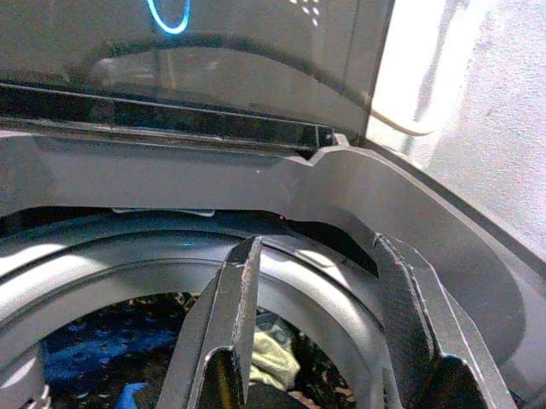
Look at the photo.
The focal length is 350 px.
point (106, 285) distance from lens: 0.389m
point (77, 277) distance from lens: 0.363m
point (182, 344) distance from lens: 0.072m
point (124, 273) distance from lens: 0.395m
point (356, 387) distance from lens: 0.385m
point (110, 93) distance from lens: 0.308m
